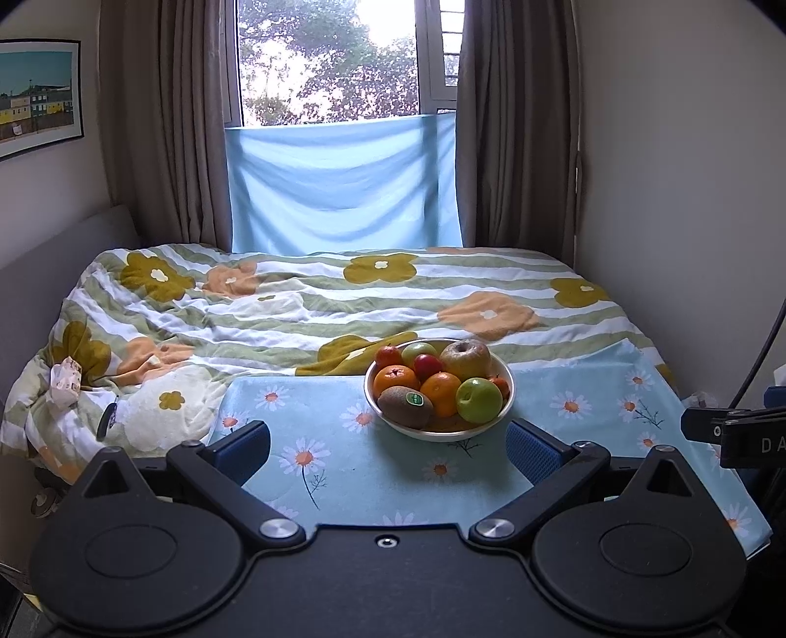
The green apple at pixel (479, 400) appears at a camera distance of 15.7 inches.
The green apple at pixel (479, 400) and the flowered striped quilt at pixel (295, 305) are 34.3 inches apart.
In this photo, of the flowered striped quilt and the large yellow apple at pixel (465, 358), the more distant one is the flowered striped quilt.
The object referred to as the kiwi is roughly 2.7 inches long.
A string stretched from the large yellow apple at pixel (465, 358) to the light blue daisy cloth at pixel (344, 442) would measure 7.4 inches.
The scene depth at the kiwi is 16.2 inches.
